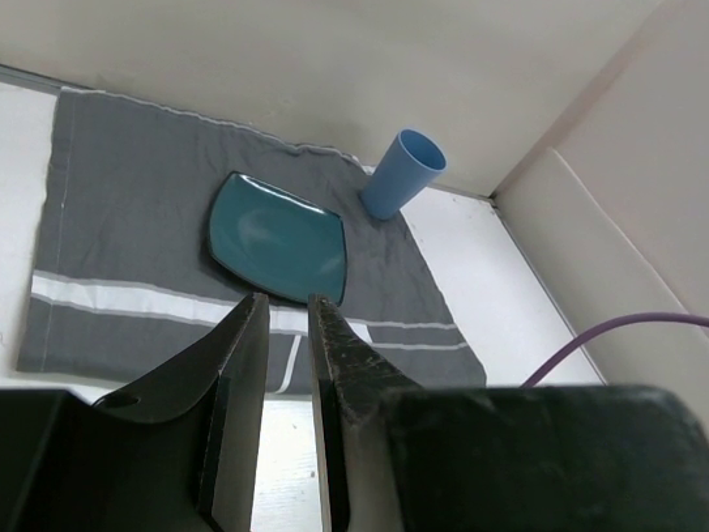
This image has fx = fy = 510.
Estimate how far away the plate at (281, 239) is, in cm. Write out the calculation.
Actual span: about 18.6 cm
Opposite edges: (209, 213), (346, 272)
Apparent span = sqrt((346 - 209)^2 + (272 - 213)^2) = 149 px
Depth = focal length * actual span / apparent span = 510 * 18.6 / 149 = 63.7 cm
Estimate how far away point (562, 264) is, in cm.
95.3
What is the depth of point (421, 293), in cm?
71.7
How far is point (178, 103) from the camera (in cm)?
73.6
